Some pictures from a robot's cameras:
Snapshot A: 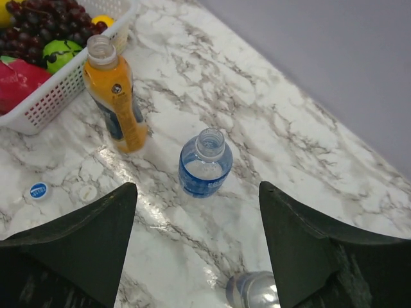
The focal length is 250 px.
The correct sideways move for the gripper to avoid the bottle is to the right.
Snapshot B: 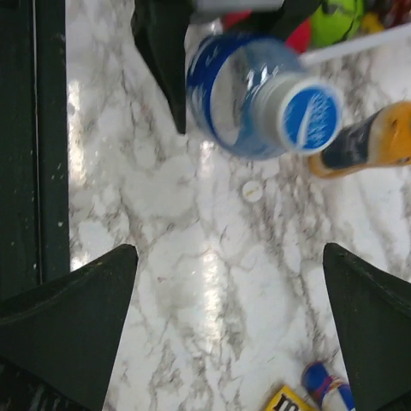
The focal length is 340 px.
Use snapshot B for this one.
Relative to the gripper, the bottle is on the right.
